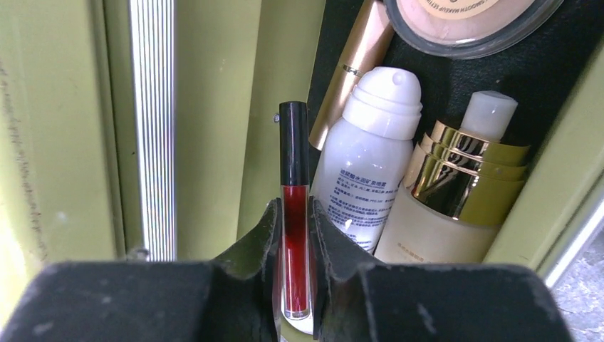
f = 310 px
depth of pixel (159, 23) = 8.7cm.
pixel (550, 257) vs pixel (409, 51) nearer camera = Pixel (550, 257).
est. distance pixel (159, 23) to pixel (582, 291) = 19.1cm.
